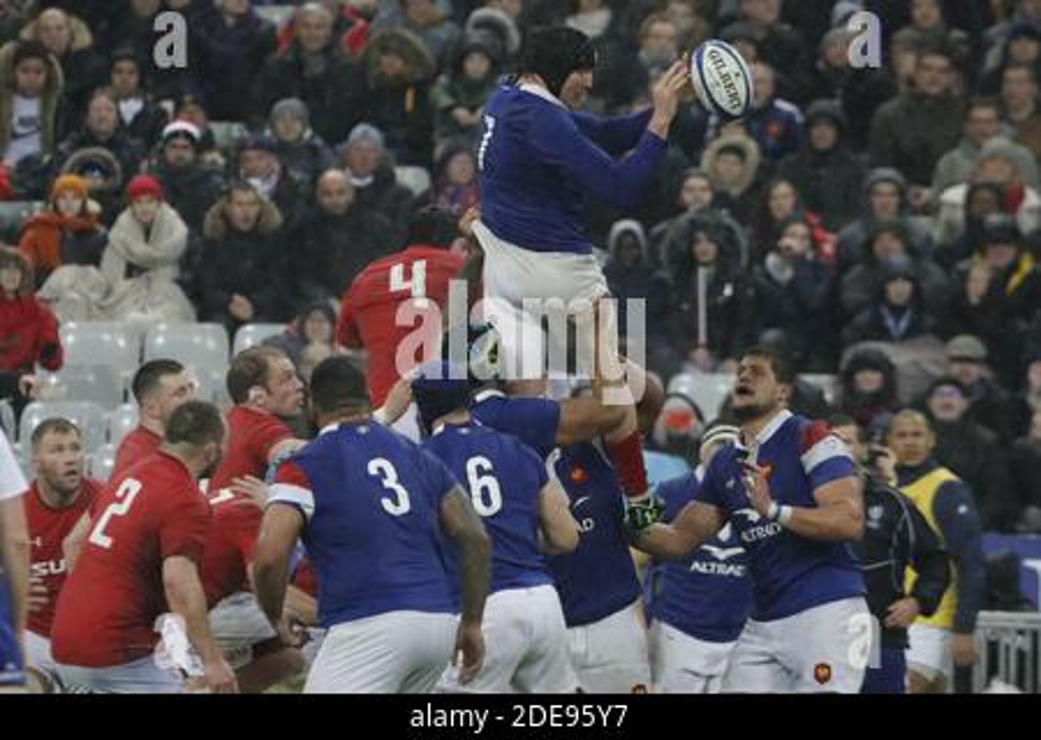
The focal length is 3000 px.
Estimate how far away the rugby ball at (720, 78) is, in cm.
1342.2
